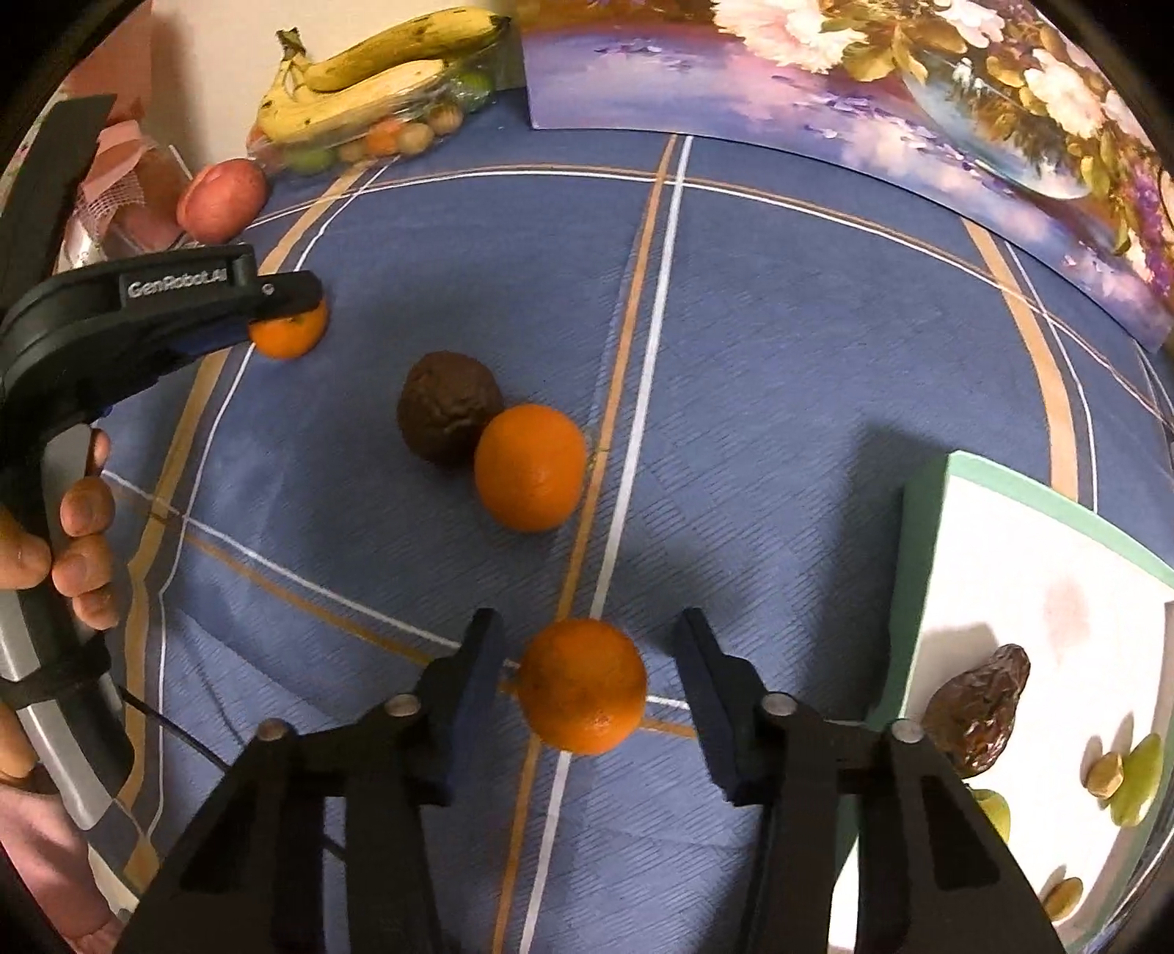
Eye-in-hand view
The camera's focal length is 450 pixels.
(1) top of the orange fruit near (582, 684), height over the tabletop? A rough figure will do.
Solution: 3 cm.
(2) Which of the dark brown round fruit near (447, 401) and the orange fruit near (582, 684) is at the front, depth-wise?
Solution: The orange fruit.
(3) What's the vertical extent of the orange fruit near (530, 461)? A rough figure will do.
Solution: 3 cm.
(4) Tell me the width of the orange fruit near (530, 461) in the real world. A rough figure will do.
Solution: 3 cm.
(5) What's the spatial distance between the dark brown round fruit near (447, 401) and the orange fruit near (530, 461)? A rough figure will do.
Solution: 4 cm.
